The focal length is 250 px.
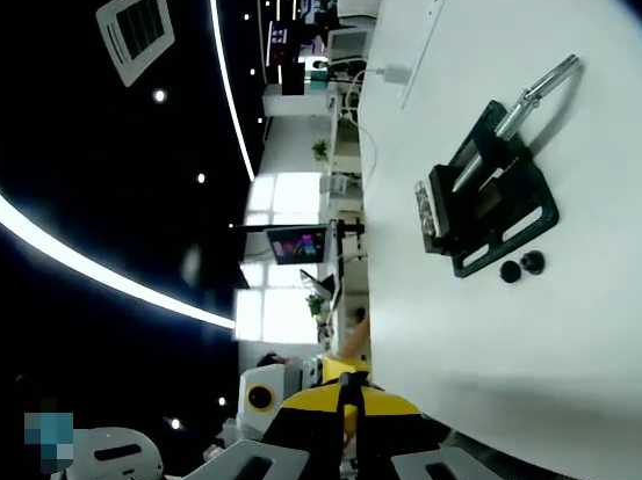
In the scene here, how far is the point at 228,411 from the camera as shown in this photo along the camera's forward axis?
3.421 m

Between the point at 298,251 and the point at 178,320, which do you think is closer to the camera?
the point at 298,251

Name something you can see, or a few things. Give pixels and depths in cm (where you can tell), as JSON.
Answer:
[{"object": "table", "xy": [610, 322]}, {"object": "glass vials", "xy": [424, 213]}, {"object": "vise", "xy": [495, 194], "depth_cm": 15.9}]

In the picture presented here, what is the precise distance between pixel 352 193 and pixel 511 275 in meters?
4.478

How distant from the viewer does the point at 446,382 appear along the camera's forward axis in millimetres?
240

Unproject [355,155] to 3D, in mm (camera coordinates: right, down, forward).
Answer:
(531, -1356, 3758)

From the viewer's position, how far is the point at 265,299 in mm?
4442

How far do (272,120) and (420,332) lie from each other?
6.082 m

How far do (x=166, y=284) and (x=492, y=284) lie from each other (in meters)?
3.136

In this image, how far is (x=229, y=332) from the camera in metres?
4.016

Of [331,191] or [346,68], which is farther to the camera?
[331,191]

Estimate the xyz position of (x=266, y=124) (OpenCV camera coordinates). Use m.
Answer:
(-1.327, -2.768, 5.327)

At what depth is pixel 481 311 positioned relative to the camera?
0.654ft

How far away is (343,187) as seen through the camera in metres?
4.408

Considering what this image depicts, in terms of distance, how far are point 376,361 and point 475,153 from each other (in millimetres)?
579

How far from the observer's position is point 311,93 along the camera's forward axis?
442.1 cm

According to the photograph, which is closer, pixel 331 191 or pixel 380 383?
pixel 380 383

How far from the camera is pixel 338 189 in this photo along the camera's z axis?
444.7cm
